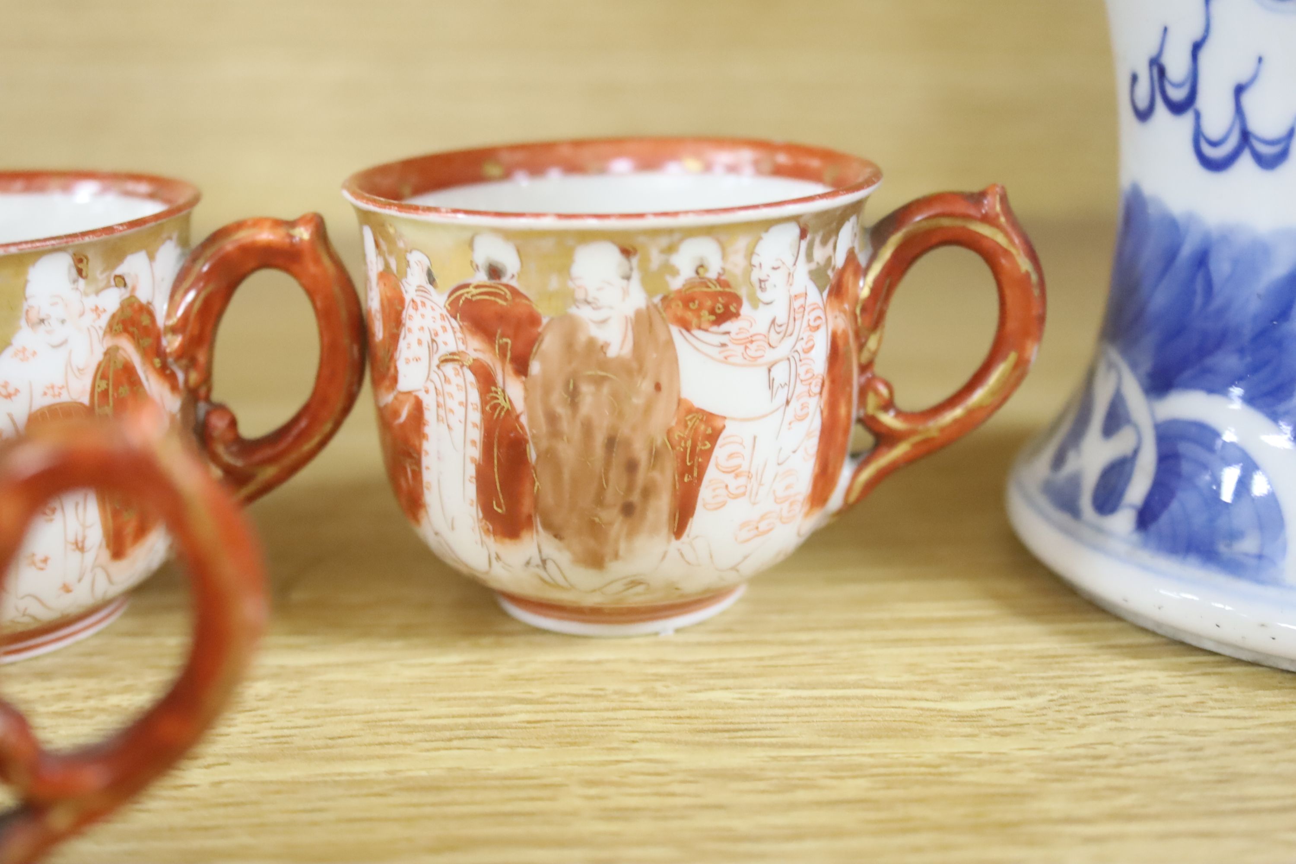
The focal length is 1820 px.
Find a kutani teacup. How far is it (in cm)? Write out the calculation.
Location: (649, 362)
Endpoints: (380, 398), (1043, 305)
Apparent size = sqrt((1043 - 380)^2 + (398 - 305)^2) = 669 px
True size: about 8.6 cm
Distance = focal length * true size / apparent size = 1820 * 8.6 / 669 = 23.4 cm
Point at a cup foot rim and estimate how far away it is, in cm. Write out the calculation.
Location: (617, 615)
Endpoints: (500, 608), (741, 595)
Apparent size = sqrt((741 - 500)^2 + (608 - 595)^2) = 241 px
True size: about 3.3 cm
Distance = focal length * true size / apparent size = 1820 * 3.3 / 241 = 24.9 cm
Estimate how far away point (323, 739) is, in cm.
22.7
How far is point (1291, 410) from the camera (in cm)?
23.3
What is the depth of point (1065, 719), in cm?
22.8
